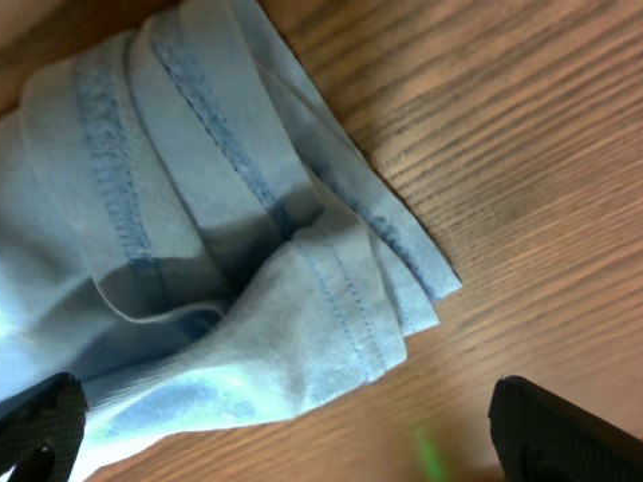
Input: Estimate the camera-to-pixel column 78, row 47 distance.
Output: 8.6 centimetres
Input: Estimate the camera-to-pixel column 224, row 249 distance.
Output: 11.4 centimetres
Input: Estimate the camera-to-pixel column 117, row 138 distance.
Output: 9.2 centimetres
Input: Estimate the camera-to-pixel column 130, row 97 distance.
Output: 8.9 centimetres
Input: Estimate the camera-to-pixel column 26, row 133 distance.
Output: 8.8 centimetres
